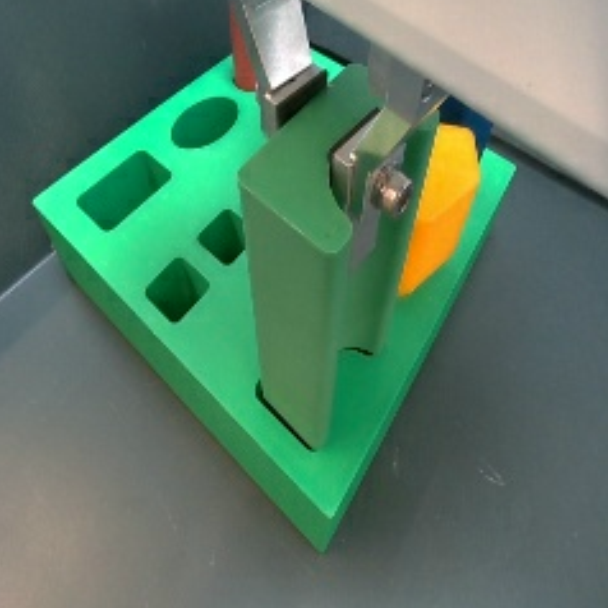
### what is distance of point (x=504, y=568) to the camera
(Unit: metres)
0.21m from the camera.

### Does point (x=496, y=72) or point (x=381, y=410) sit farther from the camera?
Point (x=381, y=410), it's more distant.

### Tell me the distance from the viewpoint to point (x=519, y=369). (Unit: metres)
Close to 0.26m.

### Work out how far point (x=70, y=547) is from the camera's viewpoint. (Unit: metres)
The depth is 0.20m.

### Now determine: point (x=256, y=108) or point (x=364, y=438), which is farther from the camera?
The farther one is point (x=256, y=108).

